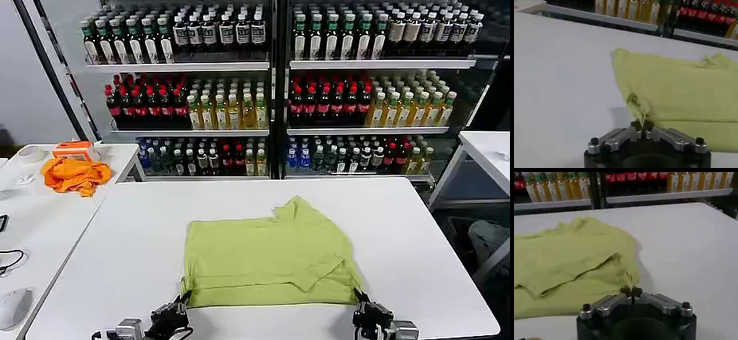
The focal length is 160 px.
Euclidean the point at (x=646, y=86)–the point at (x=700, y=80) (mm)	153
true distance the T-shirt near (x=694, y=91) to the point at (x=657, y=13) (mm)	872
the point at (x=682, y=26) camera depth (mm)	1109
